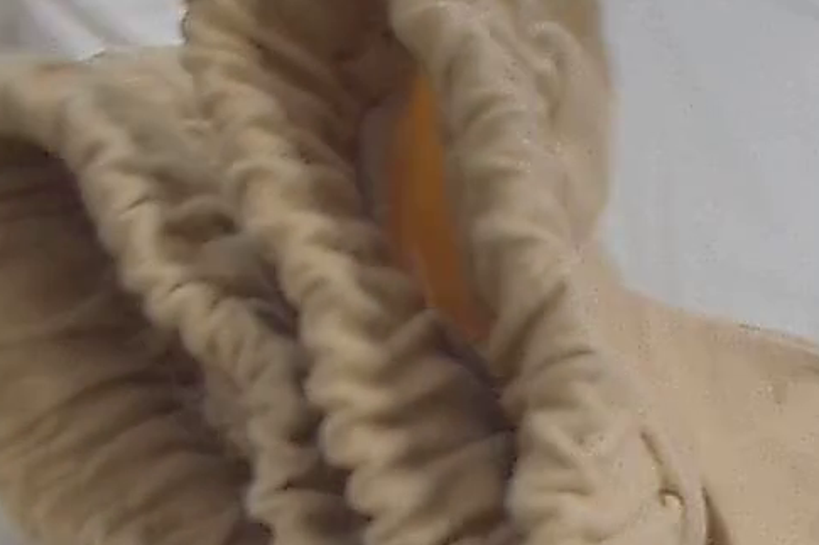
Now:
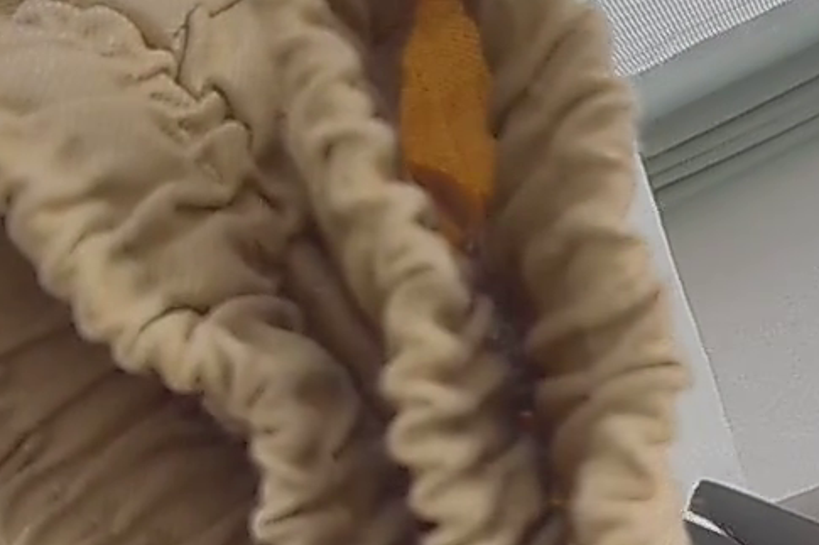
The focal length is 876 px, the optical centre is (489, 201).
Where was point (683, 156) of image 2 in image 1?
out of view
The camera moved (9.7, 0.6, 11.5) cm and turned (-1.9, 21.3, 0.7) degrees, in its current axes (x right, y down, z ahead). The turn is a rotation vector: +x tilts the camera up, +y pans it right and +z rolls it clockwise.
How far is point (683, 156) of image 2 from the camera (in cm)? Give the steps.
Same point in image 1: out of view, so can't triangulate
Depth by eye ≈ 189.6 cm
